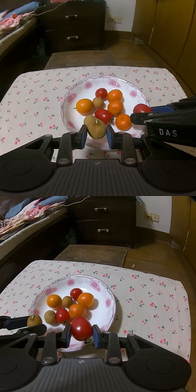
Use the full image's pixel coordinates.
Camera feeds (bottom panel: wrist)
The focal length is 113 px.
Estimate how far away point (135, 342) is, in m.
0.075
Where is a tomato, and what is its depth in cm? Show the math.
Pixel: (81, 328)
Opposite edges: (75, 317), (86, 339)
Apparent size = √((86 − 75)² + (339 − 317)²) = 25 px
Real size ≈ 3.2 cm
Distance = focal length × real size ÷ apparent size = 113 × 3.2 ÷ 25 = 14.5 cm
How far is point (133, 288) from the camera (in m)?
0.263
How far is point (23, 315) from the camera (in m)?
0.276
